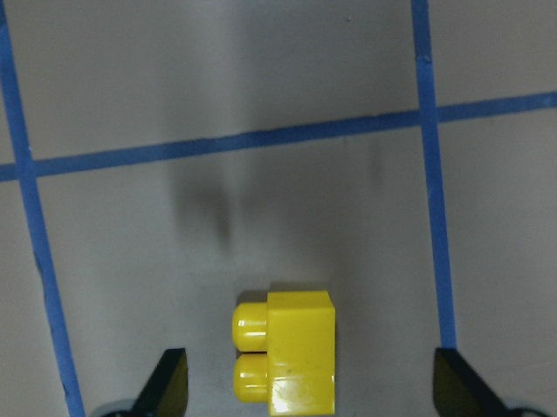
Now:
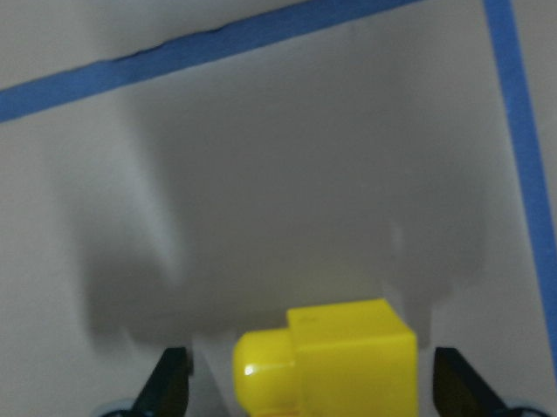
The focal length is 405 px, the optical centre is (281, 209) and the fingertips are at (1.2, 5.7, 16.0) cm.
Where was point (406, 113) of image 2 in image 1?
[369, 191]
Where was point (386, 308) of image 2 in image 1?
[325, 295]
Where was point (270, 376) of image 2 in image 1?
[252, 328]
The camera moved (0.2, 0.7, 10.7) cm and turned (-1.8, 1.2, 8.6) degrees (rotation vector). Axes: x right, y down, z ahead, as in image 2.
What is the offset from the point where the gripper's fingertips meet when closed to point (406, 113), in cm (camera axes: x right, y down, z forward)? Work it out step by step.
Same point in image 1: (369, 191)
Lens distortion: small
Without the rotation = (369, 191) rotated by (1.8, -1.2, -8.6) degrees = (356, 166)
Parallax in y = 166 - 113 = 53 px
Pixels from centre = 166 - 209 = -43 px
Depth = (focal length * move down - pixels from centre * move ahead) / parallax = (405 * 0.7 - (-43) * 10.7) / 53 = (283.5 - (-460.1)) / 53 = 743.6 / 53 = 14.0 cm
Right of the camera = (x - centre x) * depth / focal length = (406 - 281) * 14.0 / 405 = 4.3 cm
Down from the camera = (y - centre y) * depth / focal length = (113 - 209) * 14.0 / 405 = -3.3 cm
Offset = (right, down, depth) - fingertips = (4.3, -3.3, 14.0) - (1.2, 5.7, 16.0) = (3.1, -9.0, -2.0) cm
Between the fingers? no
